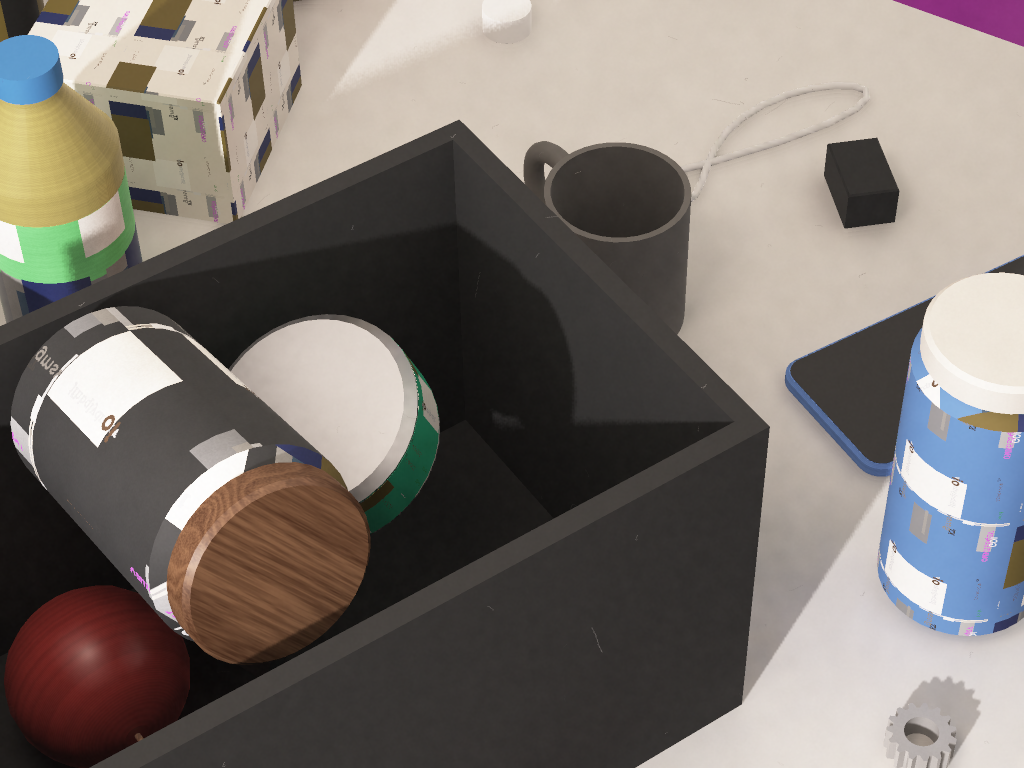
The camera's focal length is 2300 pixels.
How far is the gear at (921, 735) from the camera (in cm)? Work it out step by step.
True span ~ 2.7 cm
Opposite edges: (885, 735), (954, 735)
Apparent span = 954 - 885 = 69 px
Depth = focal length * true span / apparent span = 2300 * 2.7 / 69 = 90.0 cm
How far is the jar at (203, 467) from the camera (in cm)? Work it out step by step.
True span ~ 7.5 cm
Opposite edges: (110, 561), (266, 405)
Apparent span = sqrt((266 - 110)**2 + (561 - 405)**2) = 221 px
Depth = focal length * true span / apparent span = 2300 * 7.5 / 221 = 78.1 cm
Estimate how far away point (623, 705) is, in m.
0.874
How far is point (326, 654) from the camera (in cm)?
74.4
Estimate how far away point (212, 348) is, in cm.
90.8
